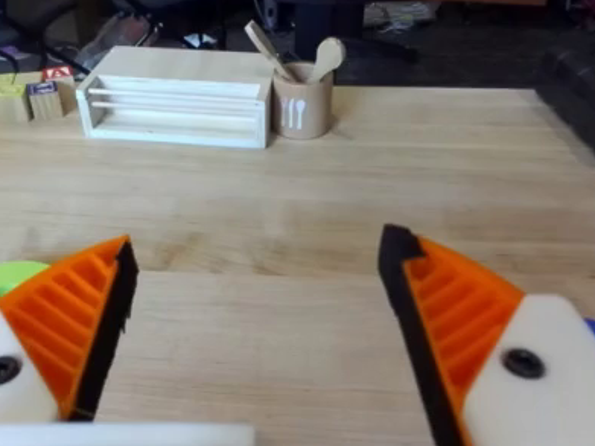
**Question:** how far is it point (79, 142) to point (550, 253)
a. 157 cm b. 83 cm c. 43 cm d. 23 cm
**Answer:** c

**Question:** Between point (178, 157) and point (60, 2), which is at greater depth?
a. point (60, 2) b. point (178, 157)
**Answer:** a

**Question:** Determine whether point (341, 402) is located at a distance greater than 57 cm from the camera.
a. Yes b. No
**Answer:** b

**Question:** Does point (79, 142) appear deeper in the image than point (550, 253)?
a. No b. Yes
**Answer:** b

**Question:** At what distance from the camera does point (512, 186) appear?
a. 51 cm b. 36 cm
**Answer:** a

**Question:** How far away does point (539, 130) sit from the point where this was shot?
a. 59 cm b. 28 cm
**Answer:** a

**Question:** distance point (60, 2) and point (539, 130)
a. 106 cm b. 216 cm
**Answer:** b

